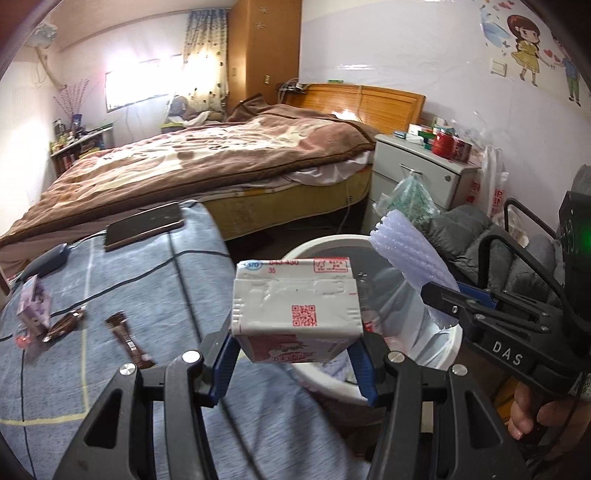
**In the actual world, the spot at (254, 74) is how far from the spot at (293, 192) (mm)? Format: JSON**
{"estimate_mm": 1669}

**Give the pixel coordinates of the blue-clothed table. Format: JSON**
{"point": [148, 281]}

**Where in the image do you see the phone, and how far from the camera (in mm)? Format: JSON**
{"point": [144, 229], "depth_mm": 330}

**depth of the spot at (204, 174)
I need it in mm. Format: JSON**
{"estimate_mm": 685}

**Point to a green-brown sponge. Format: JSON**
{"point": null}

